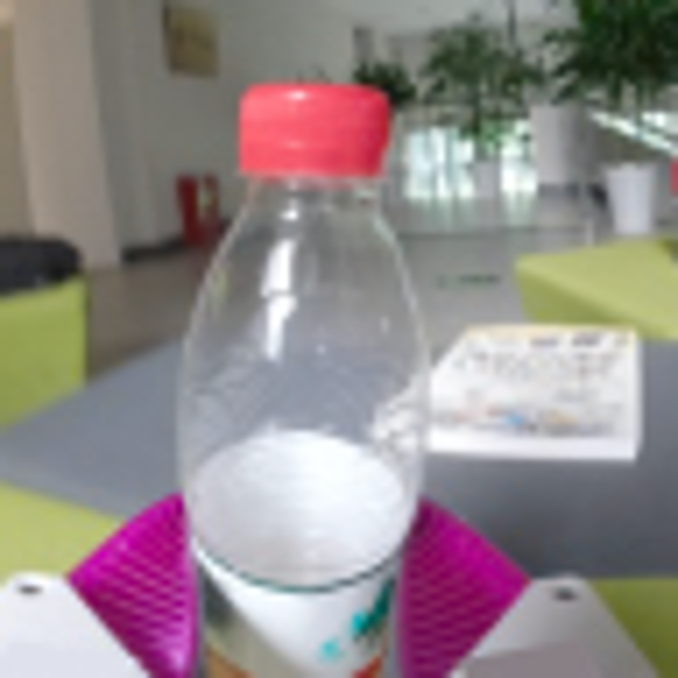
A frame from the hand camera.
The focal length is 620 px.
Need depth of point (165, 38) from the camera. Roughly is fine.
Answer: 479 centimetres.
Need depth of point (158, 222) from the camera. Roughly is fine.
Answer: 499 centimetres.
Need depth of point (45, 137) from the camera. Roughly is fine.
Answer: 443 centimetres.
